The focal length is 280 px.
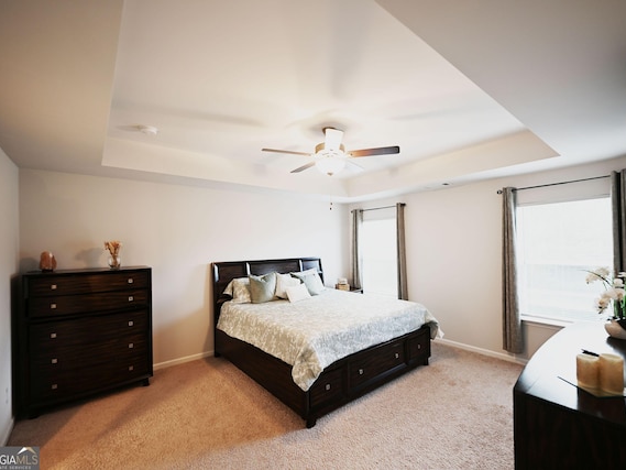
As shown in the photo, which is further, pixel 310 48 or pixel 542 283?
pixel 542 283

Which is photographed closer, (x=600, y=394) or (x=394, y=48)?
(x=600, y=394)

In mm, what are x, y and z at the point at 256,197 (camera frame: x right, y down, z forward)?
(-897, -605, 4593)

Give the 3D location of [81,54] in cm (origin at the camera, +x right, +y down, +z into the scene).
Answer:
(-100, -78, 125)

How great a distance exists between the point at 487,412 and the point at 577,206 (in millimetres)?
2469

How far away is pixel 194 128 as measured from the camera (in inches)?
110

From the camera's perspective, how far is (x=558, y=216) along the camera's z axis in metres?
3.24

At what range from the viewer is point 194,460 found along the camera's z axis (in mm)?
2041

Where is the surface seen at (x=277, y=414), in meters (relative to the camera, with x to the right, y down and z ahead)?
(-0.31, 1.62, 2.56)

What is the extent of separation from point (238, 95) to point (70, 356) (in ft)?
9.44

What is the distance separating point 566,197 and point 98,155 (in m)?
4.91

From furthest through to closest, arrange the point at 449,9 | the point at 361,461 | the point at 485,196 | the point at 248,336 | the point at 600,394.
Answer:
the point at 485,196
the point at 248,336
the point at 361,461
the point at 600,394
the point at 449,9

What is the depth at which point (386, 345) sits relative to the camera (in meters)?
3.03

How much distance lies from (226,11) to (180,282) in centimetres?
330

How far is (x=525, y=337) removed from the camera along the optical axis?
3.42 meters

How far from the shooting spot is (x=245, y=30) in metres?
1.52

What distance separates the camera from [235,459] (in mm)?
2038

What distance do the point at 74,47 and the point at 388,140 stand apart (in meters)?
2.67

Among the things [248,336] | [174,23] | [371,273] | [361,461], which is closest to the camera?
[174,23]

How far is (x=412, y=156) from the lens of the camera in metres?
3.73

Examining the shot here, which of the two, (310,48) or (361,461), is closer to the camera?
(310,48)

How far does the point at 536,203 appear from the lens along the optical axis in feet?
11.1

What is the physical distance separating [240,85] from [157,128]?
1230mm
